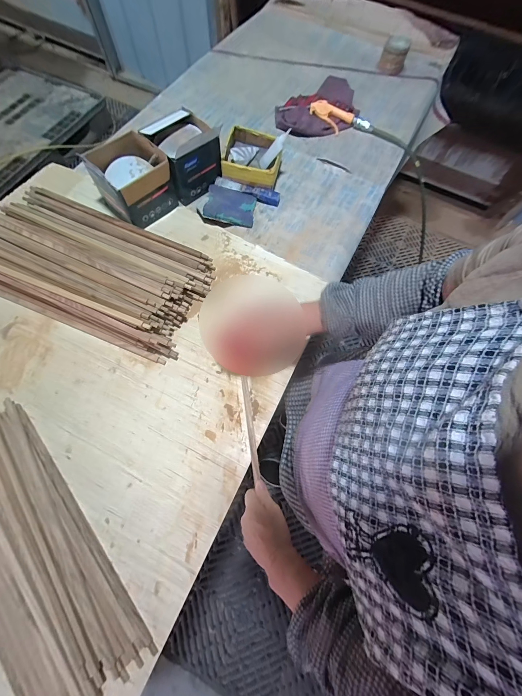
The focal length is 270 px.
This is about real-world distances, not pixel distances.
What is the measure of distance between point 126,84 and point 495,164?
231.2 centimetres

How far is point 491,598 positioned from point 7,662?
59.0cm

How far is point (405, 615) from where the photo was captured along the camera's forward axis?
16.3cm

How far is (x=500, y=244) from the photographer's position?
0.769 ft

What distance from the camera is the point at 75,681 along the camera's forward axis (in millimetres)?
347

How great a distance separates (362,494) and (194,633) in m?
1.227

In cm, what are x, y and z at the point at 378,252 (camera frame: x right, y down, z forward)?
(66.8, -54.4, 151.3)

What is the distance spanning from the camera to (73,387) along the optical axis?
50.2cm

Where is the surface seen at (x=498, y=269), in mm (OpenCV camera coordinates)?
(174, -58, 194)

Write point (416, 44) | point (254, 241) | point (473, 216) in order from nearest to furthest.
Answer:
point (254, 241)
point (416, 44)
point (473, 216)

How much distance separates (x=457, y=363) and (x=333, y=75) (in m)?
1.138

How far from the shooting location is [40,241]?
52.7 centimetres

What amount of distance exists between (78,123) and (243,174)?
1639 millimetres

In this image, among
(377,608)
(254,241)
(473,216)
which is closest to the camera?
(377,608)

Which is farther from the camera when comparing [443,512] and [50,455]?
[50,455]

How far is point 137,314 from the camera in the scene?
0.497 metres

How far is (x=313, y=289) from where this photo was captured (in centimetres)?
59.8

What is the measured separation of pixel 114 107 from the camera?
1699 millimetres

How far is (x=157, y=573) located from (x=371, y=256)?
160.5cm

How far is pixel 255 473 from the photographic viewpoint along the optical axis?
0.452m

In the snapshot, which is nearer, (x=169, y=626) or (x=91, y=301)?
(x=169, y=626)

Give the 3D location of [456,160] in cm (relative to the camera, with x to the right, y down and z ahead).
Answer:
(101.8, -97.6, 137.9)
